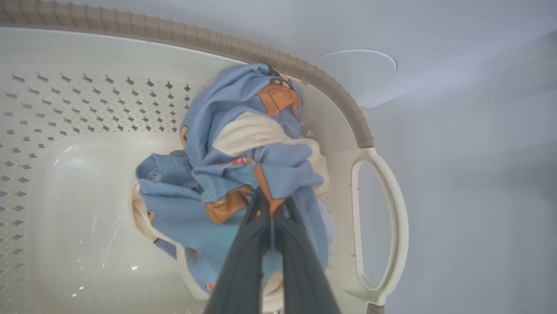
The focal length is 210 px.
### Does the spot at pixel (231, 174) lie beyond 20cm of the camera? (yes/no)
no

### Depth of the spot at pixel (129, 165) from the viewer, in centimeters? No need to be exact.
approx. 21cm

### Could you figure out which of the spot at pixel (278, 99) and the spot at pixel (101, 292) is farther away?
the spot at pixel (101, 292)

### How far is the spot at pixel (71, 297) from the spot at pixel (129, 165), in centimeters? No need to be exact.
approx. 13cm

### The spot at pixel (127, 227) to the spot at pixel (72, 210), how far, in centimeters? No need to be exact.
approx. 5cm

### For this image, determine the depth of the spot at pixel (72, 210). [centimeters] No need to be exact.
approx. 19cm

